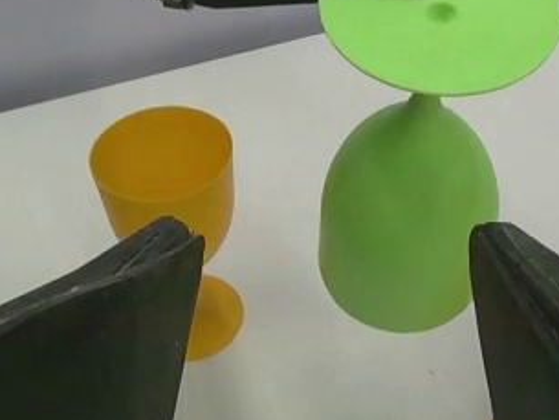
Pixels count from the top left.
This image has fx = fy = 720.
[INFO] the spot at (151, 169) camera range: 0.469 meters
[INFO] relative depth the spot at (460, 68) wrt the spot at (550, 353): 0.100 meters
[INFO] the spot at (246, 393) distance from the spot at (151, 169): 0.166 meters
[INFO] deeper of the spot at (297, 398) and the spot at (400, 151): the spot at (297, 398)
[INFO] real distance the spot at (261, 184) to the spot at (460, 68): 0.446 meters
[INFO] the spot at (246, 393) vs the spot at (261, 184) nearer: the spot at (246, 393)
